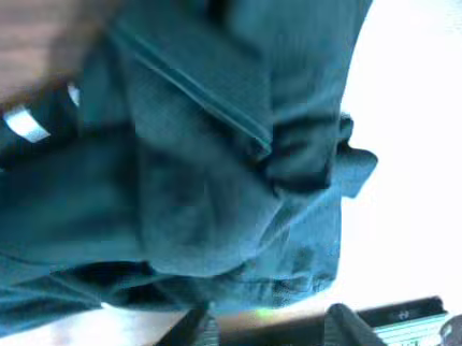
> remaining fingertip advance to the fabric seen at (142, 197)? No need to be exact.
Roughly 0.07 metres.
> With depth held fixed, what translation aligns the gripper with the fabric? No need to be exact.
0.06 metres left and 0.00 metres up, roughly.
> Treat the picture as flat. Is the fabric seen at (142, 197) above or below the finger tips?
The fabric seen at (142, 197) appears above the finger tips in the picture.
